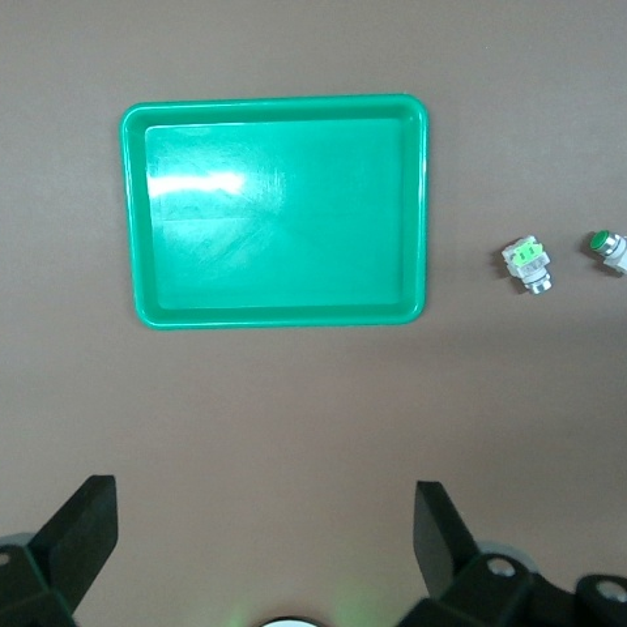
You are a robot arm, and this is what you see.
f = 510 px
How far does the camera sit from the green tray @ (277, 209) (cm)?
about 58.8 cm

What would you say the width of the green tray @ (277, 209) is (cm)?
about 33.5 cm

